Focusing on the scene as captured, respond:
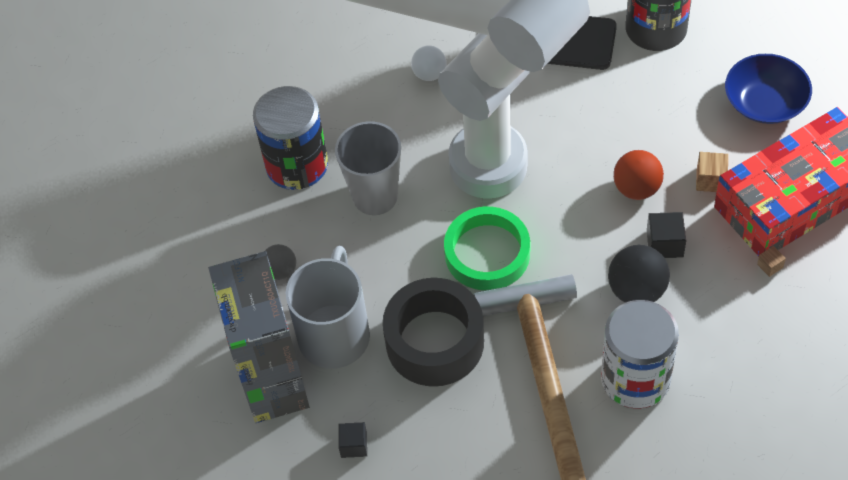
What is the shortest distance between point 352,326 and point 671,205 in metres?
0.406

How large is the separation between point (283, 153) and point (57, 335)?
32.2 cm

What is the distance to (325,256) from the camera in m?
1.766

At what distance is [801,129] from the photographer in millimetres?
1742

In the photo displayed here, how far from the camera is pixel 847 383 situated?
164.6cm

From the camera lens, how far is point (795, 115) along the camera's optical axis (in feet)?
5.891

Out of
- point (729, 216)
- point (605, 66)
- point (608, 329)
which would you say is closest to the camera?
point (608, 329)

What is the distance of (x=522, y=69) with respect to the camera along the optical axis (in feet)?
5.033

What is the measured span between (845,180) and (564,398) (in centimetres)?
39.2

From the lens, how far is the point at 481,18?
5.015 feet

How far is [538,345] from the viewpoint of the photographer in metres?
1.662

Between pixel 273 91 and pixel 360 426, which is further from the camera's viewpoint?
pixel 273 91

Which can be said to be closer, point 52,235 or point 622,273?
point 622,273

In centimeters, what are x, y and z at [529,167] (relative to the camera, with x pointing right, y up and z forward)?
(12.3, 8.4, 181.4)

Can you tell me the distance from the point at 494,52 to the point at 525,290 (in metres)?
0.278

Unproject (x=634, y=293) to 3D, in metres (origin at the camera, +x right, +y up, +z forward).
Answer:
(0.225, -0.057, 1.665)

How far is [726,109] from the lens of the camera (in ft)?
6.043
